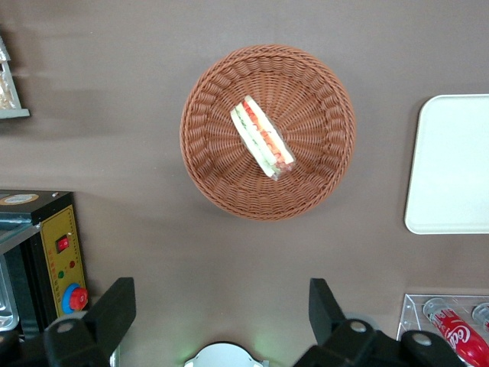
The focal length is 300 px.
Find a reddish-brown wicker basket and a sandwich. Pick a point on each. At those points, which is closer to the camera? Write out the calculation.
Reddish-brown wicker basket: pixel (205, 168), depth ≈ 53.9 cm
Sandwich: pixel (262, 137), depth ≈ 45.5 cm
Comparison: 45.5 < 53.9
Answer: sandwich
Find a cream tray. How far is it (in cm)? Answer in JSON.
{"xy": [454, 168], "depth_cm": 55.3}
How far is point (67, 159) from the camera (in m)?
0.573
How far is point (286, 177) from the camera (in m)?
0.559
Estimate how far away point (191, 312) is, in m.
0.669
